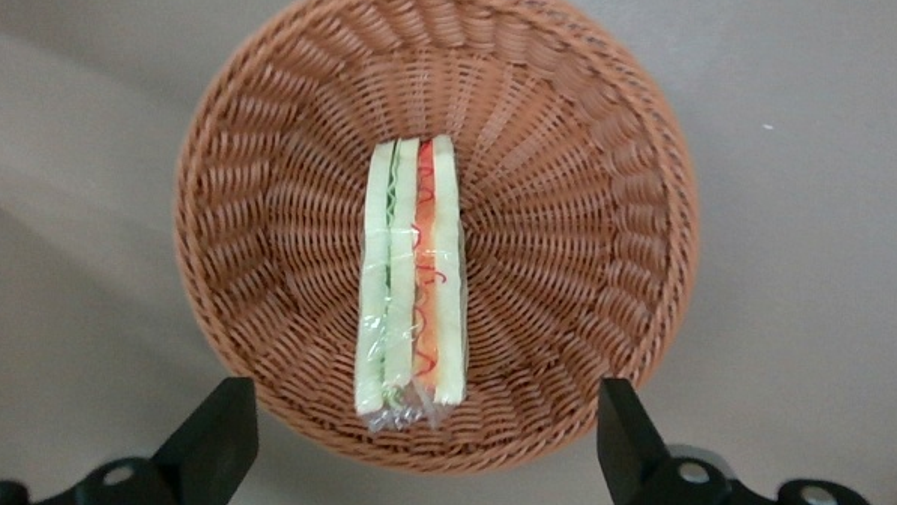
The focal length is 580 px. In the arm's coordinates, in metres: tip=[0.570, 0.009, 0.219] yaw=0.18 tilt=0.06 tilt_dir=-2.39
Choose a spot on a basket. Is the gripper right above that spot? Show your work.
Basket: pixel (580, 221)
Spot straight below the gripper: (464, 246)
Offset right in the image ≈ 0.069 m
Offset up in the image ≈ -0.001 m
Image right, in the arm's axes = (cos(yaw), sin(yaw)) = (cos(0.18), sin(0.18)) = (0.984, 0.179)
Image up, in the arm's axes = (-sin(yaw), cos(yaw)) = (-0.179, 0.984)
Move = offset right × image right + offset up × image up = 0.069 × (0.984, 0.179) + (-0.001) × (-0.179, 0.984) = (0.068, 0.011) m
Goal = tip + move = (0.570, 0.009) + (0.068, 0.011) = (0.638, 0.020) m
Distance to move = √(0.068² + 0.011²) = 0.069 m
Lined up (within 0.02 m)? 0.069 ≥ 0.02, so no
